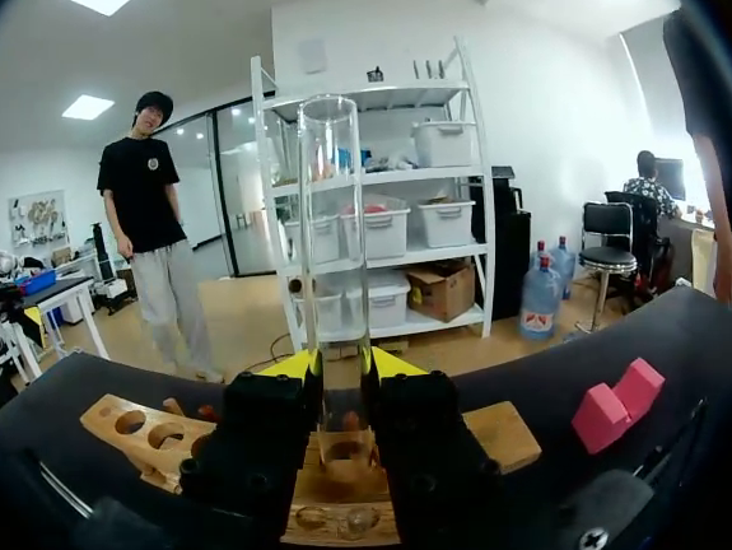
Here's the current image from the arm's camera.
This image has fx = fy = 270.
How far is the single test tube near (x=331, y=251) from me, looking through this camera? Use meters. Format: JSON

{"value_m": 0.093}

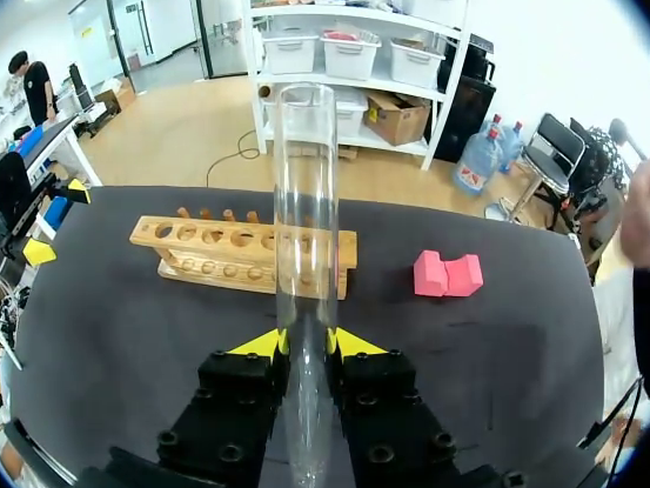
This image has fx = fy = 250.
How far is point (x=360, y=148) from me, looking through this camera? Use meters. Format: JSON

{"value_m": 1.686}

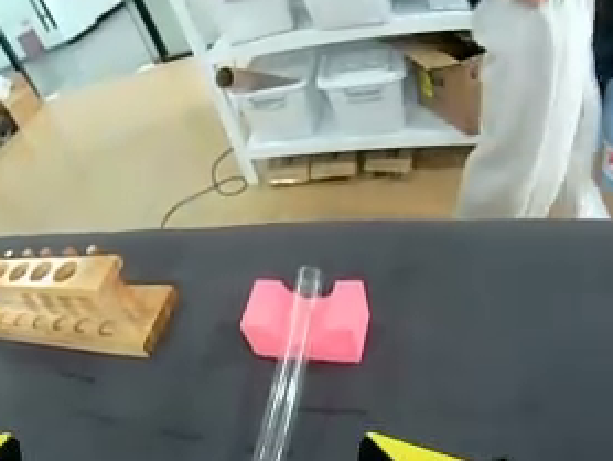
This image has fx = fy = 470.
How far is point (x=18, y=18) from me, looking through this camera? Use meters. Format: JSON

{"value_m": 3.582}

